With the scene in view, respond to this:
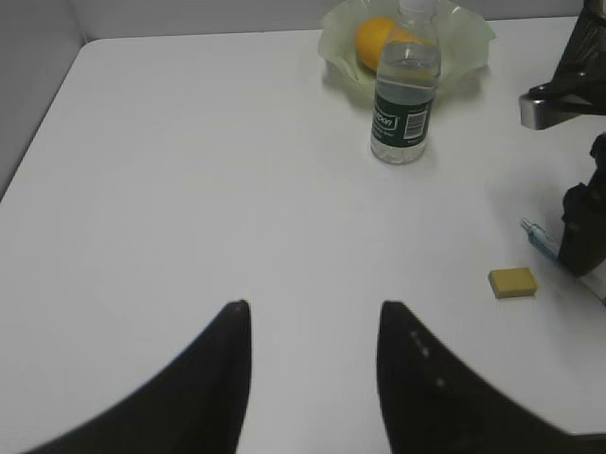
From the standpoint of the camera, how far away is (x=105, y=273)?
1.357ft

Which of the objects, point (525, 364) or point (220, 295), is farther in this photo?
point (220, 295)

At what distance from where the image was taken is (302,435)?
1.060ft

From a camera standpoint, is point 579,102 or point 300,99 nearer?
point 579,102

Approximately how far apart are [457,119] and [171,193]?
33.2cm

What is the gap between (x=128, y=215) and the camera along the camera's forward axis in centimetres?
45.9

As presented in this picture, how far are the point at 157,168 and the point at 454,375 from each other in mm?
462

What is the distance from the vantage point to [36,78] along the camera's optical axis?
1.813 ft

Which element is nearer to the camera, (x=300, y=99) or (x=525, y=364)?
(x=525, y=364)

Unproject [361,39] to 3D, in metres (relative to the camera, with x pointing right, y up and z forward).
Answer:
(0.074, 0.218, 0.592)

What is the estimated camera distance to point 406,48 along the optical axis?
1.362ft

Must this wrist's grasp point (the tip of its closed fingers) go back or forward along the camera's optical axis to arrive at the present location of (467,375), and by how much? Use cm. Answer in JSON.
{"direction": "back", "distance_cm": 3.6}

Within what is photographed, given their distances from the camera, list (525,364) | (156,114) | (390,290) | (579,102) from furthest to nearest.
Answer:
1. (156,114)
2. (390,290)
3. (525,364)
4. (579,102)

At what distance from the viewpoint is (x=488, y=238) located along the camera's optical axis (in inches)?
16.83

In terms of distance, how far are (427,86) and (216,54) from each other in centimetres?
33.5

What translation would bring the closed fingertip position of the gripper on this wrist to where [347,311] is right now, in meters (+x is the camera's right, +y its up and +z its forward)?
(0.034, -0.047, 0.263)

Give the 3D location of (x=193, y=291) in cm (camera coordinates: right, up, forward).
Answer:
(-9.3, -6.9, 39.9)

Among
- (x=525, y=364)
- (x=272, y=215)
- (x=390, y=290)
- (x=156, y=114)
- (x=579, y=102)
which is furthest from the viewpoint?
(x=156, y=114)

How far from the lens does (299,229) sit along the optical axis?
1.445 ft

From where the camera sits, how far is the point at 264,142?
0.524 m

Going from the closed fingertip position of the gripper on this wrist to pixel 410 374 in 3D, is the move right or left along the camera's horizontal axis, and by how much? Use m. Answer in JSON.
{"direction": "right", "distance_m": 0.018}

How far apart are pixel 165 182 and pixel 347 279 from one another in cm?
22.0

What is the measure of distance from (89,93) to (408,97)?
405mm

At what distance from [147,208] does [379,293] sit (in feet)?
0.790

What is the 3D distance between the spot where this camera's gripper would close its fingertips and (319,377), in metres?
0.245

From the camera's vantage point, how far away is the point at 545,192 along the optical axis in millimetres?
463

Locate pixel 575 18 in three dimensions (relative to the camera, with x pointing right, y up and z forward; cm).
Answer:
(39.6, 28.1, 68.3)
